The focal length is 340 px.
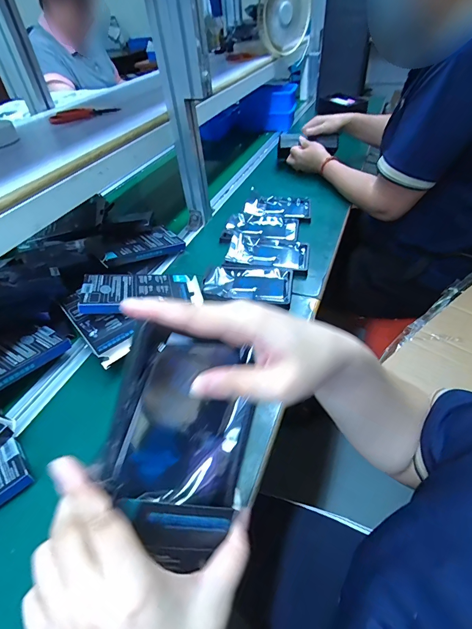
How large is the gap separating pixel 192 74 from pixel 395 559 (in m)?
0.704

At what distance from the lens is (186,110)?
627mm

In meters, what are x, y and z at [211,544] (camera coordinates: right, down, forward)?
(-0.017, 0.156, 0.231)

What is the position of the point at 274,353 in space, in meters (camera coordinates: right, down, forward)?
(0.025, 0.025, 0.218)

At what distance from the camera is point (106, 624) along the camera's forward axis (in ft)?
0.573

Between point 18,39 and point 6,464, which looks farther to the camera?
point 18,39

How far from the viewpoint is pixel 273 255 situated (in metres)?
0.665

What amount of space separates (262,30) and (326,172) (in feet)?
2.012

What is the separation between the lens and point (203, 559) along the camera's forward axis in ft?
0.753

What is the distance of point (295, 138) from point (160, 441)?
0.920m

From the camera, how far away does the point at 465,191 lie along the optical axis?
2.173 ft

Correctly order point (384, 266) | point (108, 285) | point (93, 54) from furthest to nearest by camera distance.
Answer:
point (93, 54) > point (384, 266) > point (108, 285)

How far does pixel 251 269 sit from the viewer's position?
0.625 meters

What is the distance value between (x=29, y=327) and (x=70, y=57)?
1.280 metres

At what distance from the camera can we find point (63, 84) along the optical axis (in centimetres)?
126.6

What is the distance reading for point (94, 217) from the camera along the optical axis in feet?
2.463

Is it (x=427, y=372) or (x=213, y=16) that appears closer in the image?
(x=427, y=372)

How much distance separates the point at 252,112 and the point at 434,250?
84.6 cm

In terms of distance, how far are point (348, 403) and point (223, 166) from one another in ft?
3.587

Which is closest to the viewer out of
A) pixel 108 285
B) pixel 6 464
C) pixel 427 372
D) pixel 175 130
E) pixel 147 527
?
pixel 147 527

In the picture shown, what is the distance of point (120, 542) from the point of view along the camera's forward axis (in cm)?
18.8

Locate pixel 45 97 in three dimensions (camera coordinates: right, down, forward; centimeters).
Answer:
(-41.0, -47.0, 73.3)

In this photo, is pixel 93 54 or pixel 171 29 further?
pixel 93 54
